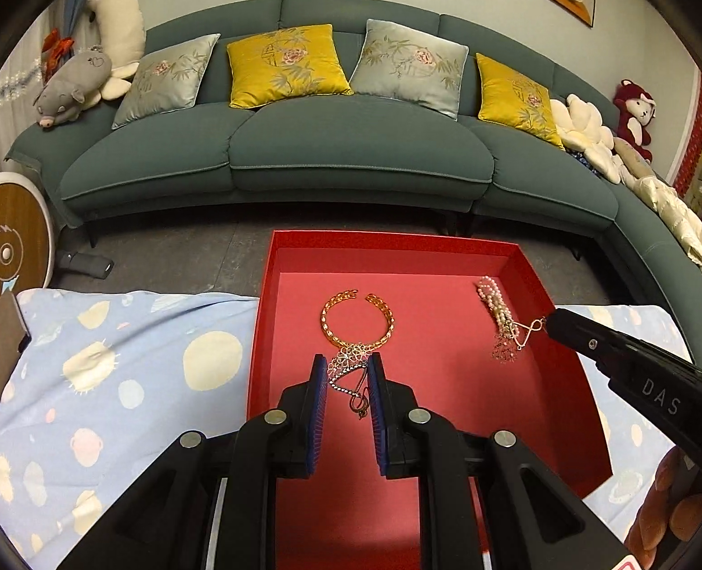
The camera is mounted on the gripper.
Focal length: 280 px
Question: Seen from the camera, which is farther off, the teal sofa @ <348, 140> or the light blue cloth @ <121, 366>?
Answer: The teal sofa.

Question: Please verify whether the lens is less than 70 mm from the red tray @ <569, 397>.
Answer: No.

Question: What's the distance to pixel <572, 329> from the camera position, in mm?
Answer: 116 mm.

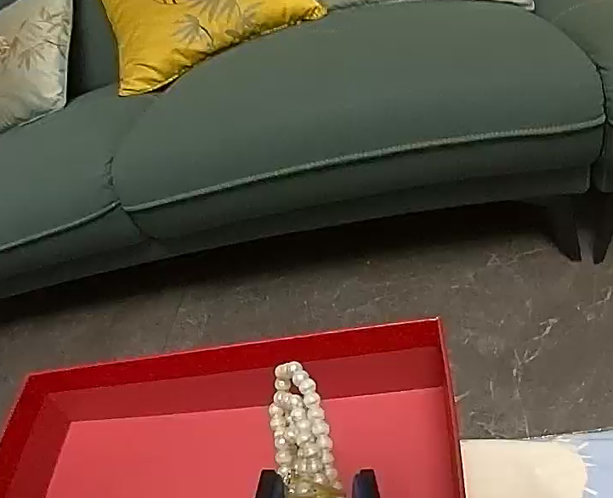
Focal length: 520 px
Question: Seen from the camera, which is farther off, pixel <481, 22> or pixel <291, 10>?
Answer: Pixel <291, 10>.

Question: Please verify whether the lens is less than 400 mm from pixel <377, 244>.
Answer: No.

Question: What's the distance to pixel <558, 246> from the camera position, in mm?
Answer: 852 mm.

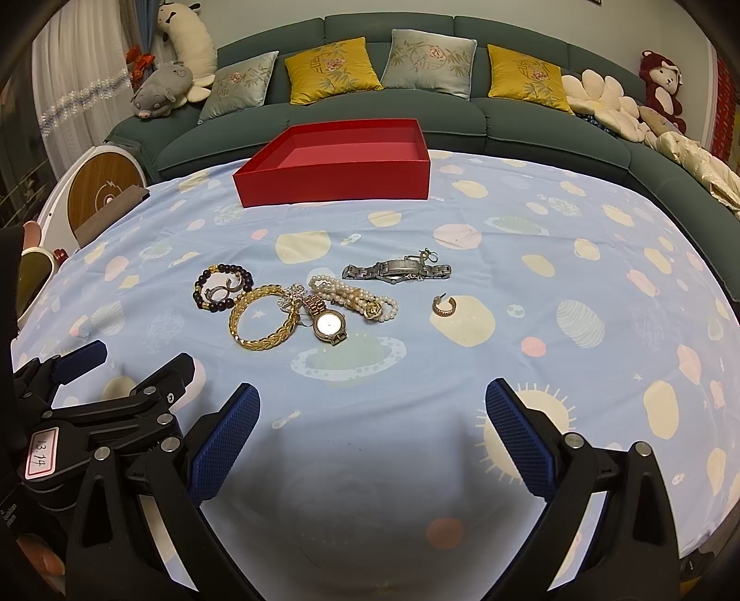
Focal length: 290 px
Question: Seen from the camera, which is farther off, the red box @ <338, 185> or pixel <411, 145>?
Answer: Pixel <411, 145>.

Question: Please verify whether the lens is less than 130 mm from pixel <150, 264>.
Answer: No.

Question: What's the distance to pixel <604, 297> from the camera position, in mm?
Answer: 195 mm.

